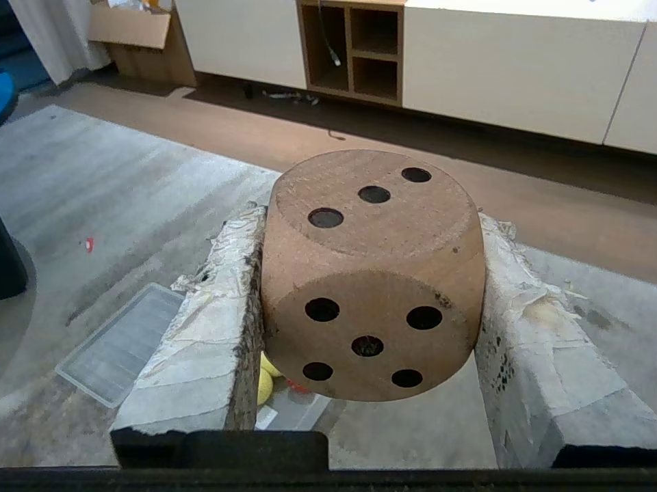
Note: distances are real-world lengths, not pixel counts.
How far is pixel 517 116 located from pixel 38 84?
2.22 metres

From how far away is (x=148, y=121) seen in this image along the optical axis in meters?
1.76

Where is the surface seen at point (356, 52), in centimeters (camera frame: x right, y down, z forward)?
(8.7, -60.3, 138.0)

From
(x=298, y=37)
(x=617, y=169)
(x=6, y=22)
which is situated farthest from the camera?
(x=6, y=22)

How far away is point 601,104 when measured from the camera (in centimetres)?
112.1

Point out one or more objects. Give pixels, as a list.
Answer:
- clear box (298, 413)
- tan die (369, 274)

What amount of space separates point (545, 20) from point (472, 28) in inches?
6.96

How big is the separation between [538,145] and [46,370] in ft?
4.78

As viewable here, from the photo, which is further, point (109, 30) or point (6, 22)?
point (6, 22)

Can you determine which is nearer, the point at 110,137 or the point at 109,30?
the point at 110,137

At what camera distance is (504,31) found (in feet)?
3.70

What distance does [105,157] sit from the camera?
1.57 metres

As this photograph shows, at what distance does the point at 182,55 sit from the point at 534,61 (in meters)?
1.40

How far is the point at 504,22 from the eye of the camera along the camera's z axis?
1.11 metres

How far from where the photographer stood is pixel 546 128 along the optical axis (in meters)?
1.23

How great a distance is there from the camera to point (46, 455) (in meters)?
0.78

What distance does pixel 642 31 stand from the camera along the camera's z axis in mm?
987

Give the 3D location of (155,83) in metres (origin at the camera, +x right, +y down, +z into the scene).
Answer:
(-0.812, -0.760, 2.055)
